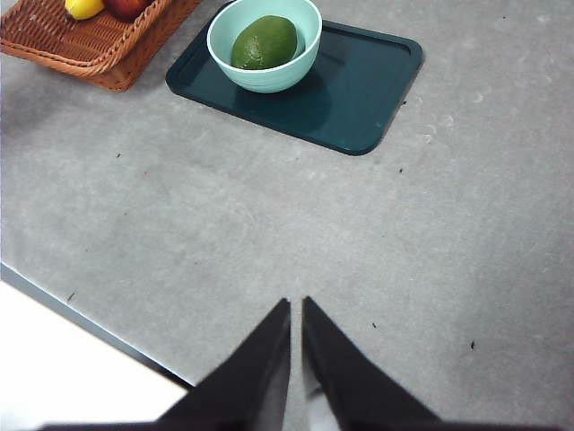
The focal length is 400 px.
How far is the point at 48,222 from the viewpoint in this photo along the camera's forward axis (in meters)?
0.412

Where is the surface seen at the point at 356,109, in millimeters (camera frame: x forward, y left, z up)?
(425, -65, 109)

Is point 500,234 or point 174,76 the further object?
point 174,76

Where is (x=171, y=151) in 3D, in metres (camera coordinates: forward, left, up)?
(0.435, 0.132, 0.068)

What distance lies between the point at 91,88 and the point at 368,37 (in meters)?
0.337

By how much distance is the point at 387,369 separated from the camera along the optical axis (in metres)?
0.310

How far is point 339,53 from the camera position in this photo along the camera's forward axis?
0.468 meters

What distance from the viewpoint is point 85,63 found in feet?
1.384

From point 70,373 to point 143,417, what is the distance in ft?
0.252

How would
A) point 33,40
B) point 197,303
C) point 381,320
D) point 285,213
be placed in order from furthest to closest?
point 33,40 → point 285,213 → point 197,303 → point 381,320

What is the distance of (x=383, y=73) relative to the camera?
1.456 feet

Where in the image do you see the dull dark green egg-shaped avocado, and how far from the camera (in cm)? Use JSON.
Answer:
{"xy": [265, 43], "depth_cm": 41.8}

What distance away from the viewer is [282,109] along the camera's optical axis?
1.444 feet

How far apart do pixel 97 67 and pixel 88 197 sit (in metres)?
0.135

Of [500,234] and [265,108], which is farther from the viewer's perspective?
[265,108]

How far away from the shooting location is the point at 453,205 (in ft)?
1.201

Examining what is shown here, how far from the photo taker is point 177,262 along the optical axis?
0.374 m

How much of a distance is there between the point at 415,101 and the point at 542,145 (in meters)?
0.126
